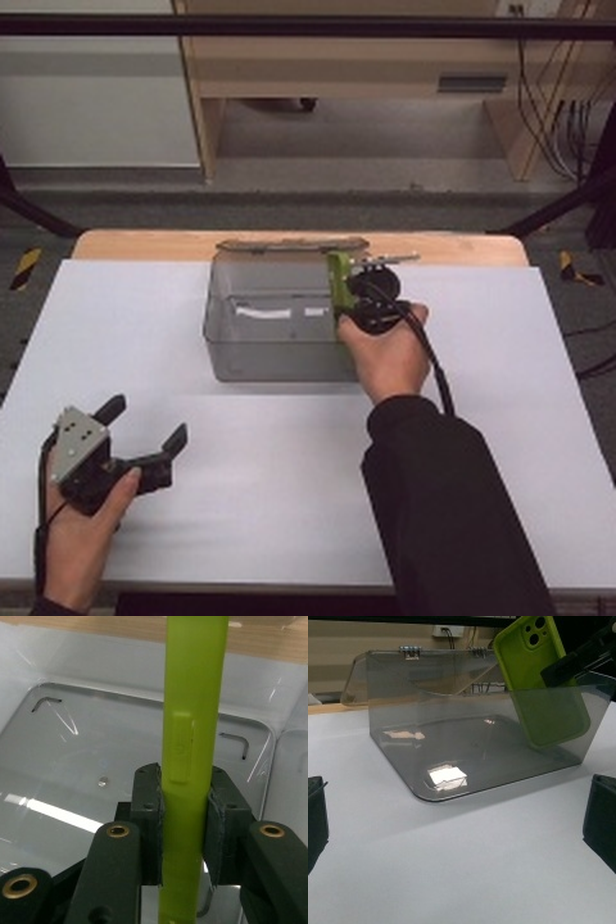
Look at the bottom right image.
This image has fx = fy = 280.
line length the spot at pixel x=530, y=752 to the lime-green phone case at x=537, y=679 (m) = 0.109
depth reading for the spot at pixel x=417, y=771 (m) = 0.234
the lime-green phone case at x=537, y=679 z distance from camera (m) = 0.342
closest to lens, the spot at pixel x=448, y=904 or the spot at pixel x=513, y=820 = spot at pixel x=448, y=904
the spot at pixel x=489, y=819 z-depth (m) = 0.240
Euclidean the spot at pixel x=336, y=678–the spot at pixel x=479, y=642 (m) = 0.804
far object the spot at pixel x=479, y=642 vs the spot at pixel x=336, y=678 = spot at pixel x=479, y=642
